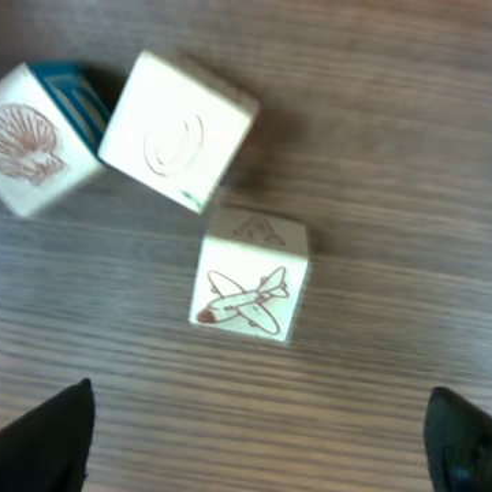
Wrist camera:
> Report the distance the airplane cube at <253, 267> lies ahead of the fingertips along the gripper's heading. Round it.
Projected onto the approach axis, the distance from the fingertips to the airplane cube at <253, 267> comes to 4 centimetres.
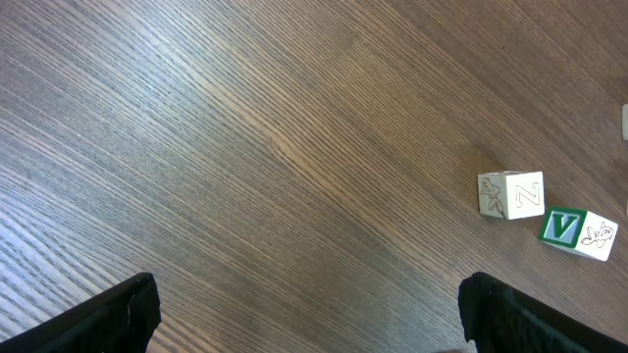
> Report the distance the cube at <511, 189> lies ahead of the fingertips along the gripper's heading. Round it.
Projected onto the approach axis, the distance from the fingertips to the cube at <511, 189> comes to 12 centimetres.
